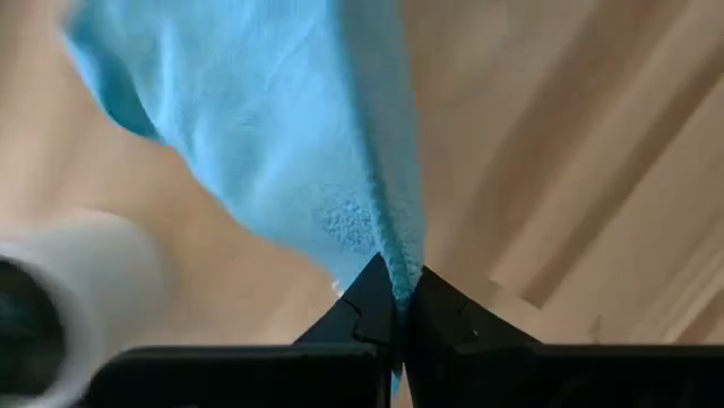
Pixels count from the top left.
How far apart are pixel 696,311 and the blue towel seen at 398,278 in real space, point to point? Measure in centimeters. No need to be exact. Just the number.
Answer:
27
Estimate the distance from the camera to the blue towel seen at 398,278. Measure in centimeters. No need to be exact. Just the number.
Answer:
9
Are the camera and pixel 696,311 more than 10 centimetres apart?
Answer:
Yes.
